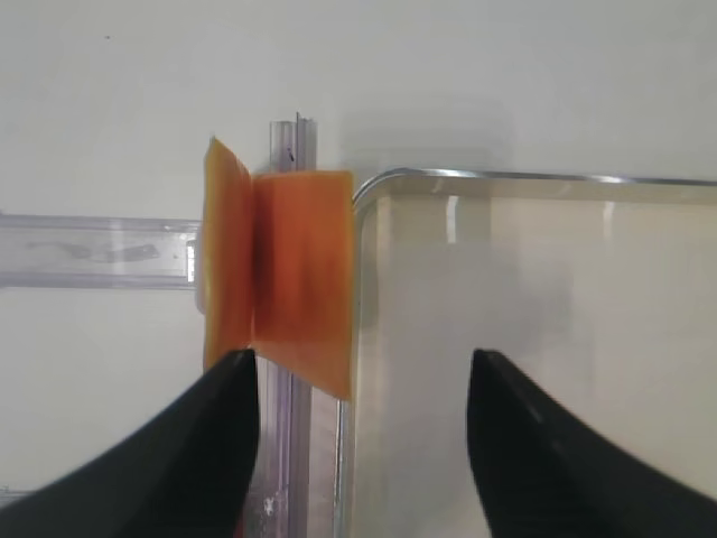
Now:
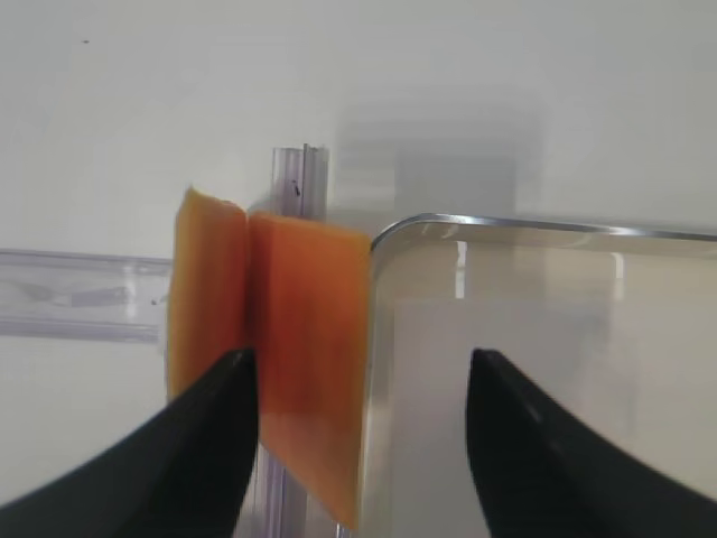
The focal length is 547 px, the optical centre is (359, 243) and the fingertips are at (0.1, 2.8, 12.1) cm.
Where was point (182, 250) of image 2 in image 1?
[210, 190]
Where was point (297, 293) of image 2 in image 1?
[294, 237]
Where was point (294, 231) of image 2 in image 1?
[290, 183]
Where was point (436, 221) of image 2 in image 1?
[417, 174]
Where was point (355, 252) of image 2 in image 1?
[342, 189]
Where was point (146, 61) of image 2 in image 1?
[159, 52]
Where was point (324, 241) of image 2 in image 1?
[315, 185]
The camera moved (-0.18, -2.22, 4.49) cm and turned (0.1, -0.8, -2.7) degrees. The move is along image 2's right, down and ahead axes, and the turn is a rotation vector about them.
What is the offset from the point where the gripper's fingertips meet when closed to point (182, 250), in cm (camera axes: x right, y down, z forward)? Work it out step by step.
In image 1: (210, 190)
Lens distortion: small
Corrected for the turn = (210, 190) rotated by (-0.1, 0.8, 2.7) degrees = (221, 184)
Disparity in y = 184 − 250 = -66 px
Pixels from centre = 184 − 243 = -59 px
Depth = (focal length × move down − pixels from centre × move ahead) ÷ disparity = (547 × (-2.22) − (-59) × 4.49) ÷ (-66) = (-1214.34 − (-264.91)) ÷ (-66) = -949.43 ÷ (-66) = 14.4 cm
Right of the camera = (x − centre x) × depth ÷ focal length = (182 − 359) × 14.4 ÷ 547 = -4.7 cm
Down from the camera = (y − centre y) × depth ÷ focal length = (250 − 243) × 14.4 ÷ 547 = 0.2 cm
From the fingertips = (right, down, depth) − fingertips = (-4.7, 0.2, 14.4) − (0.1, 2.8, 12.1) = (-4.8, -2.6, 2.3) cm
Would closing now pinch that exact spot? no
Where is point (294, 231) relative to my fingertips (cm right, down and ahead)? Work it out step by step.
In image 1: (290, 183)
Lens distortion: small
Corrected for the turn = (290, 183) rotated by (-0.1, 0.8, 2.7) degrees = (301, 181)
Disparity in y = 181 − 231 = -50 px
Pixels from centre = 181 − 243 = -62 px
Depth = (focal length × move down − pixels from centre × move ahead) ÷ disparity = (547 × (-2.22) − (-62) × 4.49) ÷ (-50) = (-1214.34 − (-278.38)) ÷ (-50) = -935.96 ÷ (-50) = 18.7 cm
Right of the camera = (x − centre x) × depth ÷ focal length = (294 − 359) × 18.7 ÷ 547 = -2.2 cm
Down from the camera = (y − centre y) × depth ÷ focal length = (231 − 243) × 18.7 ÷ 547 = -0.4 cm
From the fingertips = (right, down, depth) − fingertips = (-2.2, -0.4, 18.7) − (0.1, 2.8, 12.1) = (-2.3, -3.2, 6.6) cm
Would closing now pinch that exact spot? no
